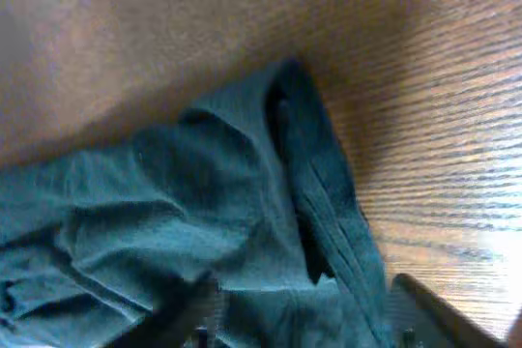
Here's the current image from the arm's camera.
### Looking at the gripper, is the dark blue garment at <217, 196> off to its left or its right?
left

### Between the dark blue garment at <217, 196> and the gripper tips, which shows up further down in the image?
the gripper tips

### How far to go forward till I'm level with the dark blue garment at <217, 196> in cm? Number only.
5.9

